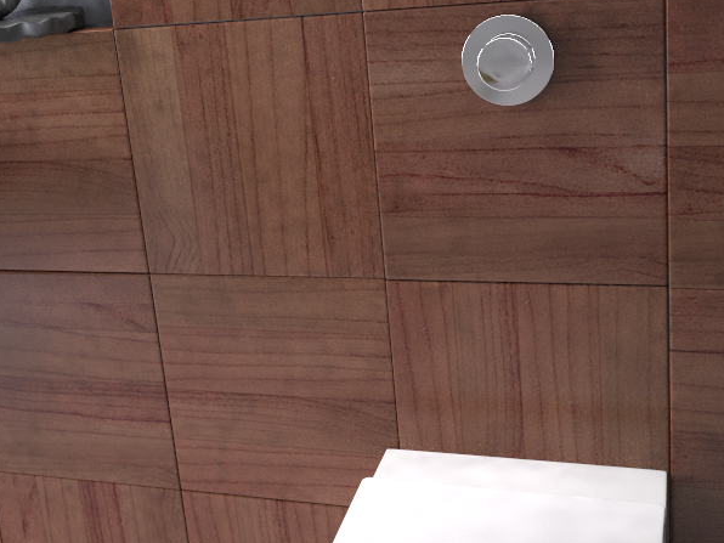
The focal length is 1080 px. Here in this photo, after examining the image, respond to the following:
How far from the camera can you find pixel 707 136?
113 centimetres

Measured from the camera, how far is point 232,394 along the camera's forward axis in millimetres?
1412

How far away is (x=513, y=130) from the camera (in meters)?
1.19

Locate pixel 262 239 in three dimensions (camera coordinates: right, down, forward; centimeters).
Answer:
(-12, -4, 132)

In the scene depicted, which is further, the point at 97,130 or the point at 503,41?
the point at 97,130

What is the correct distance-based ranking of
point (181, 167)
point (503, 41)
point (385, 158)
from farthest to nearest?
point (181, 167) → point (385, 158) → point (503, 41)

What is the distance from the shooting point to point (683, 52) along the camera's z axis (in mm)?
1107

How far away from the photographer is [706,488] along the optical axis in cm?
127

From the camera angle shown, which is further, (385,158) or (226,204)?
(226,204)

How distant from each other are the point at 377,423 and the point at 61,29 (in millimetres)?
623

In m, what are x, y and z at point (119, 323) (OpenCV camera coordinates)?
(-0.32, 0.07, 1.42)

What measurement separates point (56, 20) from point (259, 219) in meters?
0.34

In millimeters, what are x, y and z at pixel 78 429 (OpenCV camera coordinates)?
(-398, 222, 1503)

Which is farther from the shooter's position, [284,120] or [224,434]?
[224,434]

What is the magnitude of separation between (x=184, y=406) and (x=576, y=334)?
20.7 inches

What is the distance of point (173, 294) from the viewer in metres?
1.38

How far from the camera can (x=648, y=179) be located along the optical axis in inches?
46.0

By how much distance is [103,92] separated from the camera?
4.29ft

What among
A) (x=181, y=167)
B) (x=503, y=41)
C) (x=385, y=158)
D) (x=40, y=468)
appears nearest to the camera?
(x=503, y=41)

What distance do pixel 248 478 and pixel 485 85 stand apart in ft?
2.04

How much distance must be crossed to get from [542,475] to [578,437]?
0.06m

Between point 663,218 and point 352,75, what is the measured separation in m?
0.37

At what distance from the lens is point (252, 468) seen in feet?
4.74
